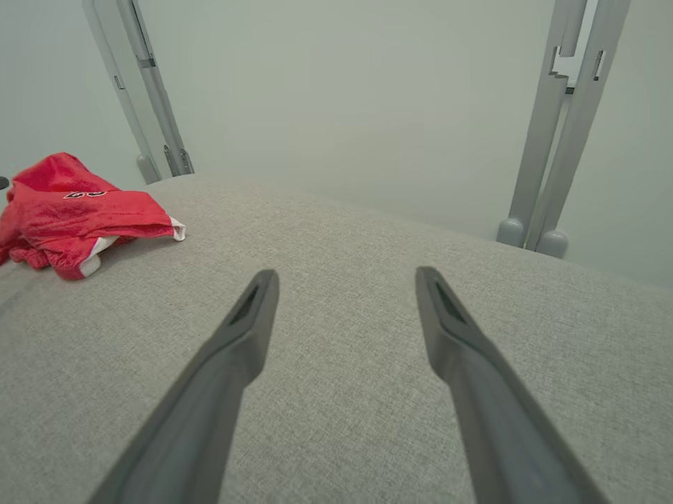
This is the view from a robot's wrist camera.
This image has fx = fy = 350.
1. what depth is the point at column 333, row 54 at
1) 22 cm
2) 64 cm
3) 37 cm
2)
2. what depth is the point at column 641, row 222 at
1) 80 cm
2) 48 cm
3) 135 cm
2)
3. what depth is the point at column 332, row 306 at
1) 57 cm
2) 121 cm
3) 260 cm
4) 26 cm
4)
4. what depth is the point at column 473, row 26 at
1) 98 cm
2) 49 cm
2)
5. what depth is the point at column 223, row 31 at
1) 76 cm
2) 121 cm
1)
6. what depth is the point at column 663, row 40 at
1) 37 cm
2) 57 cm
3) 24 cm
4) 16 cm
1)
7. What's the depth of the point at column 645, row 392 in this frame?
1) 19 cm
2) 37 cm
1)
